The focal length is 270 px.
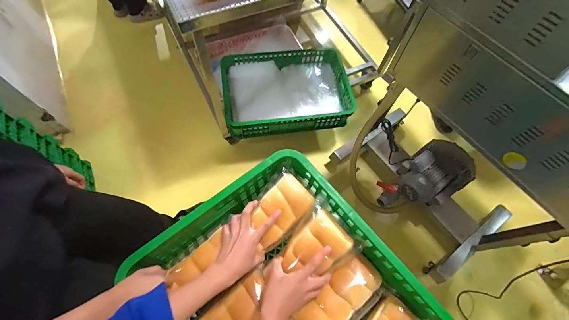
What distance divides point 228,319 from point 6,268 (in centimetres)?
34.1

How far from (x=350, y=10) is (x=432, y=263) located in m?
1.855

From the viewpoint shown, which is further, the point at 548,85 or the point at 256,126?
the point at 256,126

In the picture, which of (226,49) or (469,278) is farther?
(226,49)

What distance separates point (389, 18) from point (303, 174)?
7.982 feet

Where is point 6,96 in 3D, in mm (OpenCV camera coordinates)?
(-1132, -259, 1085)

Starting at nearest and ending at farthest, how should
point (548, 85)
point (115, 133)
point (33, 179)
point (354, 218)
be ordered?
1. point (33, 179)
2. point (354, 218)
3. point (548, 85)
4. point (115, 133)

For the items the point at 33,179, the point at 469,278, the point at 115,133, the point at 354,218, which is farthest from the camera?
the point at 115,133

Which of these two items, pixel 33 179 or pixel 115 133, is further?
pixel 115 133

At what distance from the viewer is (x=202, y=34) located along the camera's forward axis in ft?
5.083

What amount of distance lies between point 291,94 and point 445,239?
1.036 m

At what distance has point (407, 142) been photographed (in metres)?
1.563

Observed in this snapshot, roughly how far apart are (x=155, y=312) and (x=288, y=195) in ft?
1.024

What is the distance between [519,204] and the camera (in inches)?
50.38

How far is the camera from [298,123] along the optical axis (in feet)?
4.220

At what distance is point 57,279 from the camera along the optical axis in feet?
1.248

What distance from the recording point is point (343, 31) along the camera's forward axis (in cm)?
176.3

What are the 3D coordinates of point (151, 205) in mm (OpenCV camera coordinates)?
(-756, 256, 1510)

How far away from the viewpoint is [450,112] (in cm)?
120.2

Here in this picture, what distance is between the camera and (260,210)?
0.548m

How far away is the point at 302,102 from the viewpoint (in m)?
1.378

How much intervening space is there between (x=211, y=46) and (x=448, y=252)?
66.55 inches

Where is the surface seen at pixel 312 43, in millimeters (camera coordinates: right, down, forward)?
(189, -798, 1820)
